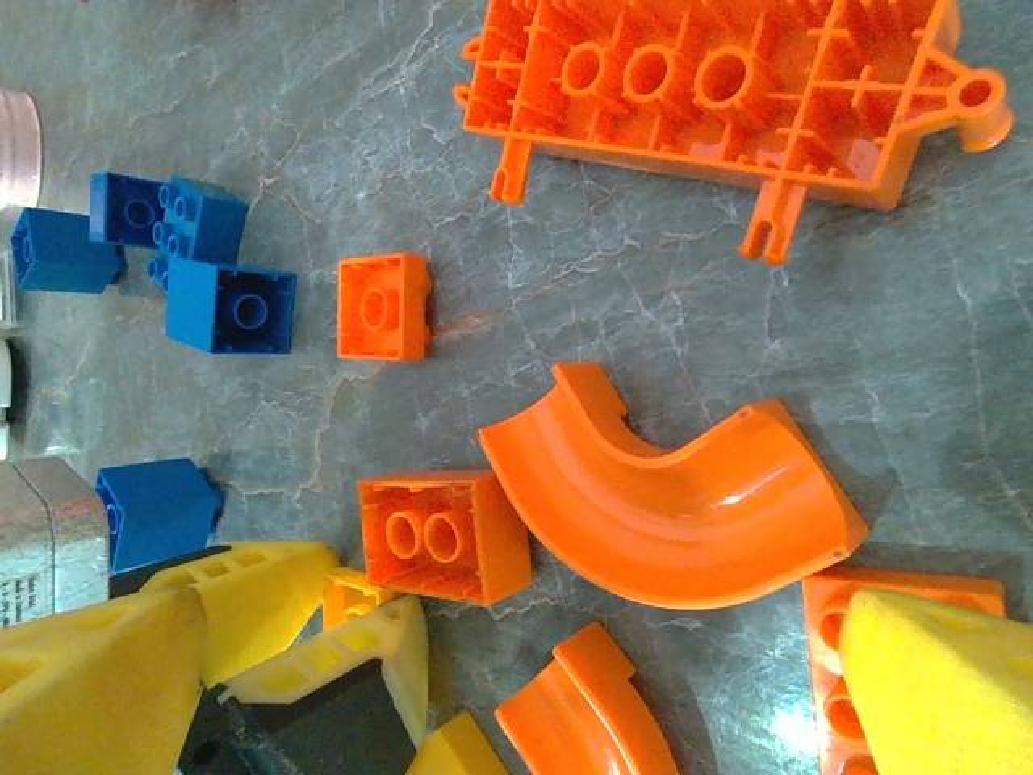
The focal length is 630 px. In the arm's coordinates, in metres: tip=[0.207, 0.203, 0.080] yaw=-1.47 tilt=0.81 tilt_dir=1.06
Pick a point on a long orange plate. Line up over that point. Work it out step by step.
Long orange plate: pixel (710, 97)
Going straight down, the gripper lands at: (683, 544)
Offset right in the image ≈ 0.010 m
Offset up in the image ≈ 0.087 m
Image right, in the arm's axes = (cos(yaw), sin(yaw)) = (cos(-1.47), sin(-1.47)) = (0.101, -0.995)
Image up, in the arm's axes = (-sin(yaw), cos(yaw)) = (0.995, 0.101)
Move = offset right · image right + offset up · image up = 0.010 · (0.101, -0.995) + 0.087 · (0.995, 0.101) = (0.088, -0.001) m
New position = tip + move = (0.207, 0.203) + (0.088, -0.001) = (0.295, 0.202) m
Distance to move = √(0.088² + (-0.001)²) = 0.088 m
Already lined up (within 0.02 m)? 0.088 ≥ 0.02, so no
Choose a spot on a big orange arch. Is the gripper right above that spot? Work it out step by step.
Big orange arch: pixel (662, 502)
Going straight down, the gripper lands at: (683, 544)
Offset right in the image ≈ -0.005 m
Offset up in the image ≈ 0.008 m
Image right, in the arm's axes = (cos(yaw), sin(yaw)) = (cos(-1.47), sin(-1.47)) = (0.101, -0.995)
Image up, in the arm's axes = (-sin(yaw), cos(yaw)) = (0.995, 0.101)
Move = offset right · image right + offset up · image up = -0.005 · (0.101, -0.995) + 0.008 · (0.995, 0.101) = (0.007, 0.006) m
New position = tip + move = (0.207, 0.203) + (0.007, 0.006) = (0.214, 0.209) m
Distance to move = √(0.007² + 0.006²) = 0.009 m
Lined up (within 0.02 m)? 0.009 < 0.02, so yes
